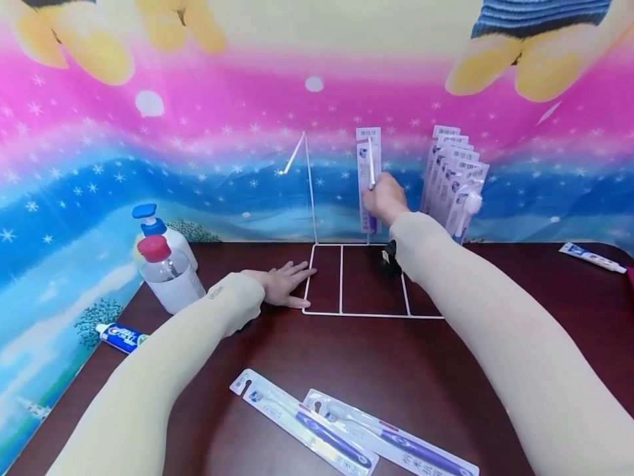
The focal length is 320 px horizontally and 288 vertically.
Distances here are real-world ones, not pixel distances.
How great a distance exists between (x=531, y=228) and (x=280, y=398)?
0.610 metres

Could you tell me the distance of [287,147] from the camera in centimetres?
59.1

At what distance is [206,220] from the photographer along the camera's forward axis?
0.685 m

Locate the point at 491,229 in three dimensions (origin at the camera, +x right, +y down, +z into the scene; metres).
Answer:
(0.370, -0.020, 0.673)

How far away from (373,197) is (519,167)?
31.2cm

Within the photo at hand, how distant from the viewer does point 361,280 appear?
0.636 meters

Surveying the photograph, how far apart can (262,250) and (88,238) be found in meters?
0.439

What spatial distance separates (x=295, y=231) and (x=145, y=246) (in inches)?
12.25

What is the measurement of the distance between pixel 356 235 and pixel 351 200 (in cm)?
10.5

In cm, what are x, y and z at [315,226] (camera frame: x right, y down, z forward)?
(-0.3, -2.9, 70.4)

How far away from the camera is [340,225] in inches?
27.88

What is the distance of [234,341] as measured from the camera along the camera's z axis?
553 millimetres

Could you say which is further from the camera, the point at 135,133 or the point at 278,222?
the point at 278,222

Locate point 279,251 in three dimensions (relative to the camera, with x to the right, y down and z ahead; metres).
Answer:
(-0.107, 0.042, 0.887)

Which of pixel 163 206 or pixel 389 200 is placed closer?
pixel 389 200

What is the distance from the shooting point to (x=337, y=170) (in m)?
0.619

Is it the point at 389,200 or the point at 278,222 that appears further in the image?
the point at 278,222

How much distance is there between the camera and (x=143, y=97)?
0.461m

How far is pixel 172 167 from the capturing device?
552mm

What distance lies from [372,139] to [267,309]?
0.386 meters

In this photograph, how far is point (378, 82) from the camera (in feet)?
1.515
